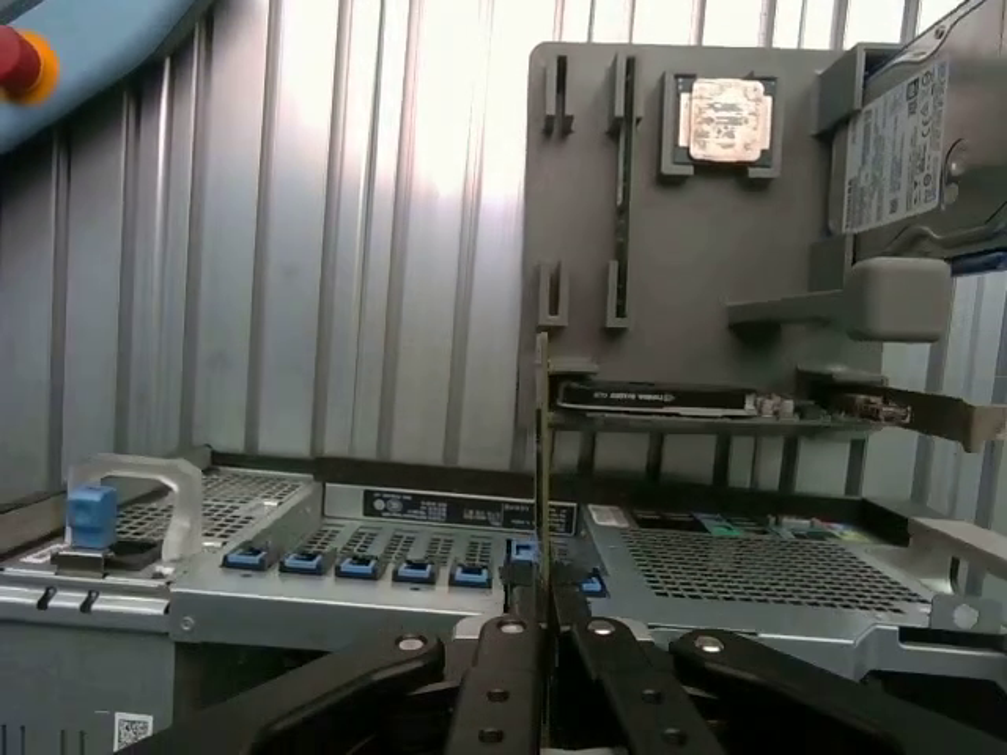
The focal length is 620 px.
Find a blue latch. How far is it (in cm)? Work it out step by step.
Pixel: (92, 504)
Edges: (92, 485), (92, 548)
Size in the image = 548 - 485 = 63 px
Physical size ≈ 2.2 cm
Depth = focal length × physical size / size in the image = 620 × 2.2 / 63 = 21.7 cm
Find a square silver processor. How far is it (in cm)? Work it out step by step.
Pixel: (726, 118)
Edges: (680, 121), (770, 121)
Size in the image = 770 - 680 = 90 px
Physical size ≈ 4.8 cm
Depth = focal length × physical size / size in the image = 620 × 4.8 / 90 = 33.1 cm
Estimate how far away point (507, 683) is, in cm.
8.8
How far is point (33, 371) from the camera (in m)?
0.356
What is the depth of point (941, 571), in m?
0.286
